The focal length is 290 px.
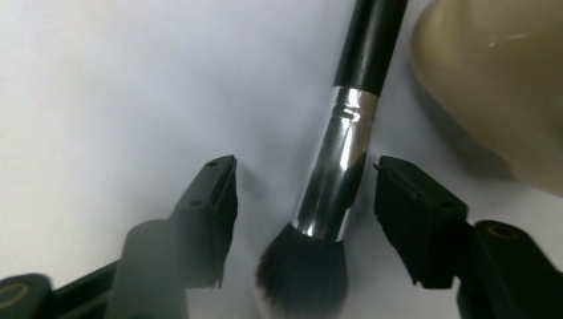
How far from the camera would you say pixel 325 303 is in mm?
95

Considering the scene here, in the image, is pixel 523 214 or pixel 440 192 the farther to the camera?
pixel 523 214

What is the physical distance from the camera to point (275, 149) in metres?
0.114

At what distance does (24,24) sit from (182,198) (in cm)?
10.6

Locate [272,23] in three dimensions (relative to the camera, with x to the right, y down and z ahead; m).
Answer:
(-0.003, -0.050, 0.107)

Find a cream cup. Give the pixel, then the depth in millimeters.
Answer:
[498, 85], 68 millimeters

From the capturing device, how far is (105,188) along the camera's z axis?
0.120m

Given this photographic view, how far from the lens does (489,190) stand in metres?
0.112

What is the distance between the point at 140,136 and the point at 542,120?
127mm

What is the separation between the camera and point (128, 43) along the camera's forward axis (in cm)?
11.0

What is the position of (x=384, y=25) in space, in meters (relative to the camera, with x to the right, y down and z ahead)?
(0.033, -0.042, 0.091)

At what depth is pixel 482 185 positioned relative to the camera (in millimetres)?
112

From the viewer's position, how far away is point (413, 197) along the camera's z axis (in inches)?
2.88

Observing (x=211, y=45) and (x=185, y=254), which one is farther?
(x=211, y=45)

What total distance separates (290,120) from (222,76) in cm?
3.1

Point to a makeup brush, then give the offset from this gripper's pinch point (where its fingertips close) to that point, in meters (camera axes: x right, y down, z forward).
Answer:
(331,192), offset (0.008, 0.005, -0.016)

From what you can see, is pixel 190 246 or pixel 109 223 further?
pixel 109 223

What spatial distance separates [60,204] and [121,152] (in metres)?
0.037

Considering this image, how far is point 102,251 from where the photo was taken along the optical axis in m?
0.125
